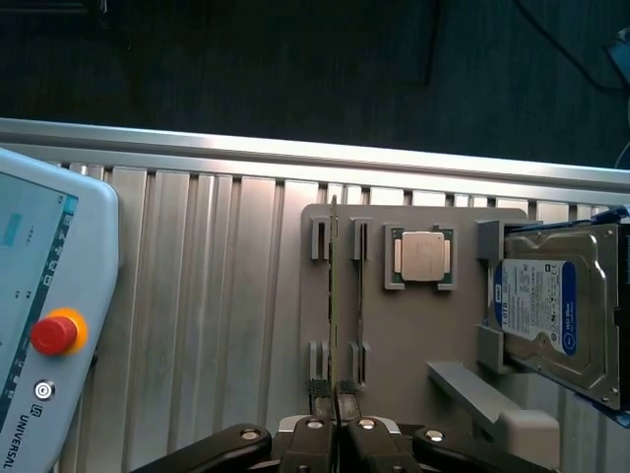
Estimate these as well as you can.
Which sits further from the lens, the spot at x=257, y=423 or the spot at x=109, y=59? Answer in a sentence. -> It would be the spot at x=109, y=59.
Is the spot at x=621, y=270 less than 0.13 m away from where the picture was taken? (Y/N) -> N.
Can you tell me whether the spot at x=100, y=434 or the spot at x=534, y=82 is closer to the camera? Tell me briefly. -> The spot at x=100, y=434.
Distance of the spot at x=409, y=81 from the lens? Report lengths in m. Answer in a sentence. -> That's 1.236 m.
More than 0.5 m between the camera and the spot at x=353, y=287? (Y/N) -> N.
